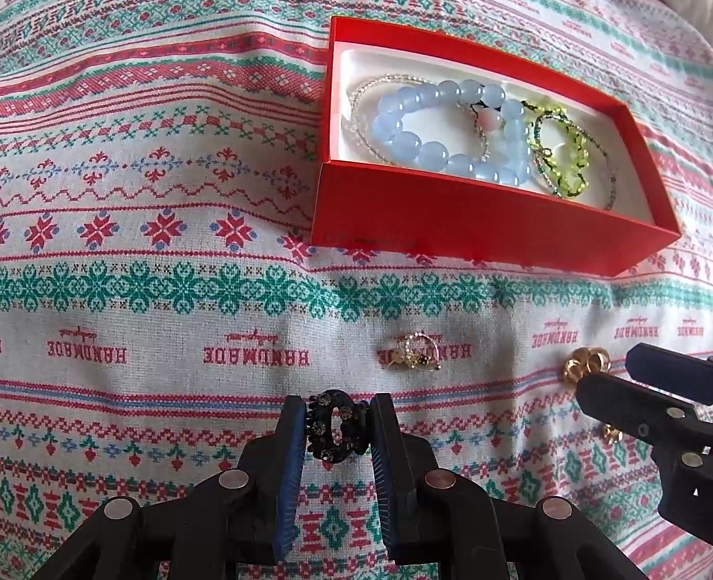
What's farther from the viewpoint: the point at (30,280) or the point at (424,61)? point at (424,61)
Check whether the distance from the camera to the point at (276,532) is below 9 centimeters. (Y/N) Y.
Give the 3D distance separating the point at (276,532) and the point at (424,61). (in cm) 21.3
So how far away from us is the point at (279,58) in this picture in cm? 19.7
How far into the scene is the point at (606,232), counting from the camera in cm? 15.8
